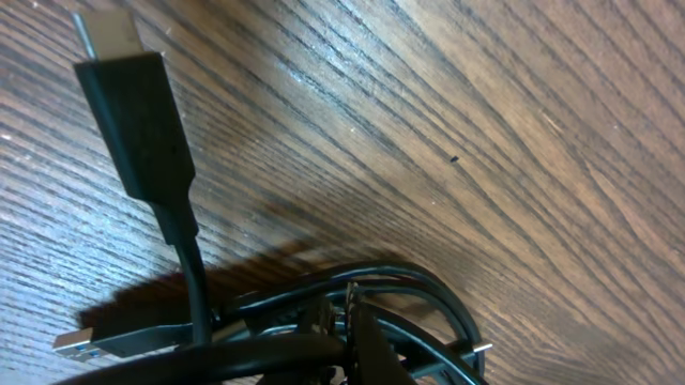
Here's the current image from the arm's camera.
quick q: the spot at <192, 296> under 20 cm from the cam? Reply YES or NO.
YES.
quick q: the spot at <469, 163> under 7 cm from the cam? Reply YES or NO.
NO.
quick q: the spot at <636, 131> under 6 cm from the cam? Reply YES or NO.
NO.
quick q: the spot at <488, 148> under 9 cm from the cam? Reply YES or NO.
NO.
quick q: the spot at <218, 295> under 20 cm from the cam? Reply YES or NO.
YES.
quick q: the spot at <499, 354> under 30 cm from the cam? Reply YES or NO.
YES.
